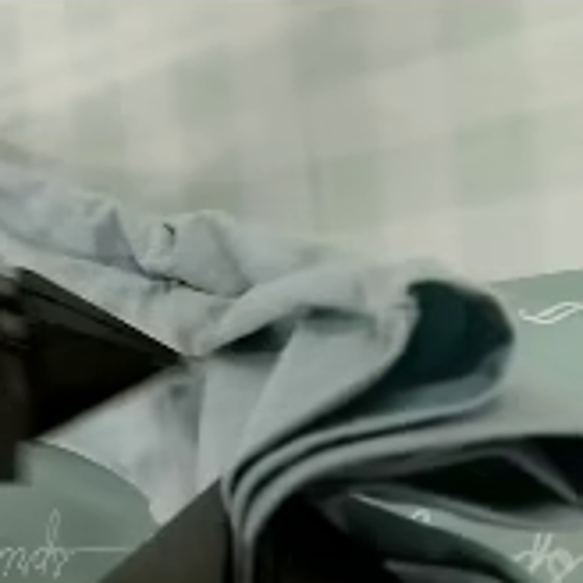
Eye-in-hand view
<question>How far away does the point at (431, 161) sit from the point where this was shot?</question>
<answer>Somewhere near 0.43 m.</answer>
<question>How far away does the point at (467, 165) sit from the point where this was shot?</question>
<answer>Somewhere near 0.42 m.</answer>
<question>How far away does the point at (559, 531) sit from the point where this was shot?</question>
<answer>Somewhere near 0.40 m.</answer>
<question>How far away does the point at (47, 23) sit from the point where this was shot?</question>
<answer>Somewhere near 0.55 m.</answer>
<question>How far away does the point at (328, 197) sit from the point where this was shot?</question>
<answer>Somewhere near 0.46 m.</answer>
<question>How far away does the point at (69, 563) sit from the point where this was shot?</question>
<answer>Somewhere near 0.52 m.</answer>
